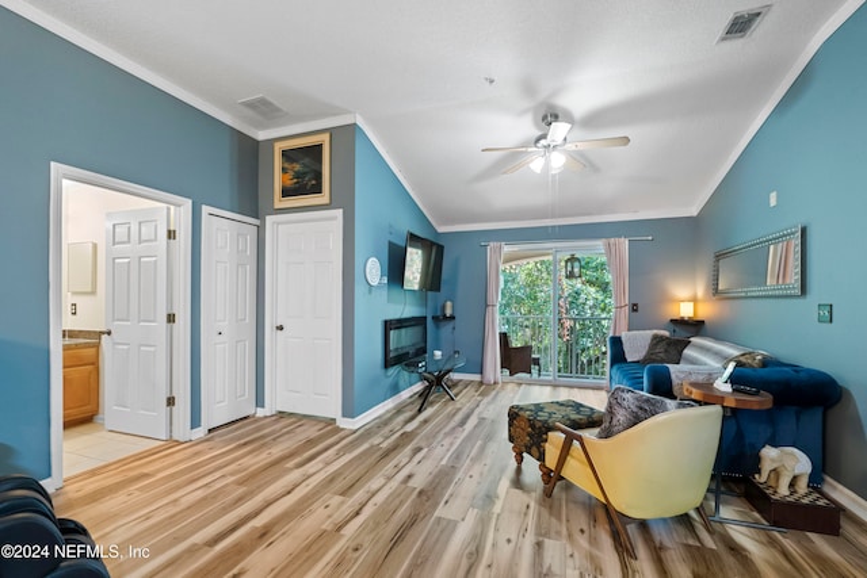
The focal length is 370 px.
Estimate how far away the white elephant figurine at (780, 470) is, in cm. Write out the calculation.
Endpoints: (759, 470), (811, 470)
True size ≈ 31.0 cm
Size in the image = 811 - 759 = 52 px
Depth = focal length * true size / size in the image = 370 * 31.0 / 52 = 220.6 cm
